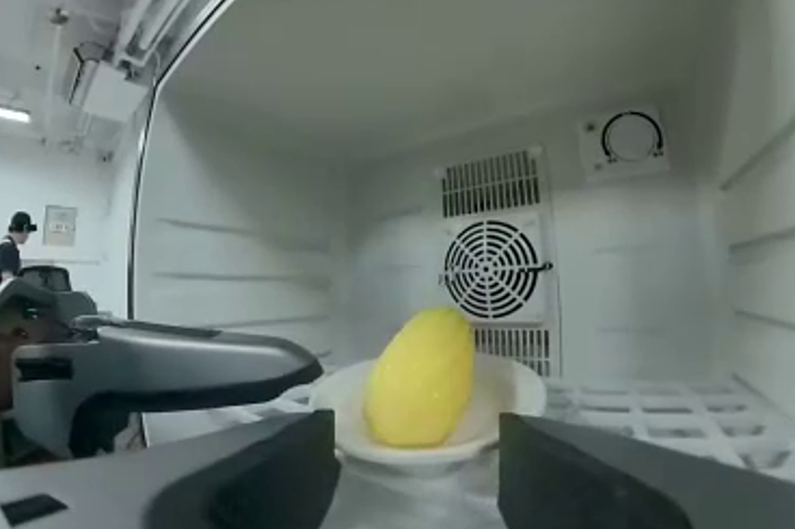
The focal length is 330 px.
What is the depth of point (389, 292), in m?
0.320
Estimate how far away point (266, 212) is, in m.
0.284
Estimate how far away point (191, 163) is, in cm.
22.6
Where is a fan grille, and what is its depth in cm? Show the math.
Position in the image: (493, 270)
Edges: (456, 234), (526, 305)
Span in the image = √((526 − 456)² + (305 − 234)²) = 100 px
Actual span ≈ 8.3 cm
Distance = focal length × actual span / span in the image = 330 × 8.3 / 100 = 27.4 cm
